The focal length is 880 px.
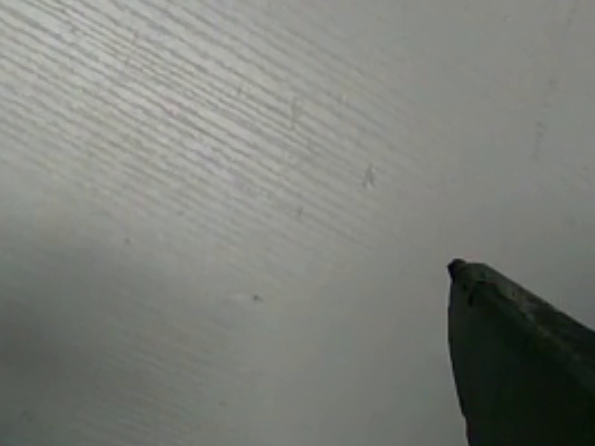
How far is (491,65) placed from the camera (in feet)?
0.952

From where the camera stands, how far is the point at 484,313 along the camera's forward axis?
0.427ft

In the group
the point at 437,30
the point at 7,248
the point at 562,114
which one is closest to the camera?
the point at 7,248

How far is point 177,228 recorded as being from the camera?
0.254 metres

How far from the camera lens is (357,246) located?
0.277 meters

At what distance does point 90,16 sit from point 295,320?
10.9cm

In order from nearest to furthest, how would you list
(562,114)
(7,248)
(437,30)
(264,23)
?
(7,248), (264,23), (437,30), (562,114)

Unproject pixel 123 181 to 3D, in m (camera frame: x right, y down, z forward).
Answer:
(-0.050, -0.012, 0.247)

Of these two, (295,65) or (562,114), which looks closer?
(295,65)

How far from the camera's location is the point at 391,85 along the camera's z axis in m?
0.277

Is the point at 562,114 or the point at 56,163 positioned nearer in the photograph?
the point at 56,163

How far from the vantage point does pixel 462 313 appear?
14.2cm

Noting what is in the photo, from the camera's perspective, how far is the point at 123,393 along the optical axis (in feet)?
0.828

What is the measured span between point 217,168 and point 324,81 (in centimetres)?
4.3

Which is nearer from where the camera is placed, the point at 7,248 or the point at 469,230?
the point at 7,248

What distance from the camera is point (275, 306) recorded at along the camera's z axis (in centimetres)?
26.8

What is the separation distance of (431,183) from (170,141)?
0.087m

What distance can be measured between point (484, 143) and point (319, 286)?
73 mm

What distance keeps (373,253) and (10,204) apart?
0.113m

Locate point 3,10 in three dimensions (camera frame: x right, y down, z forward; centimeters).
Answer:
(-8.0, -5.8, 23.0)

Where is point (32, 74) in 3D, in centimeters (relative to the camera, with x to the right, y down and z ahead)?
(-7.3, -4.1, 23.4)

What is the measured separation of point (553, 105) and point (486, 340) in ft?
0.625

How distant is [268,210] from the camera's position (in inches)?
10.42
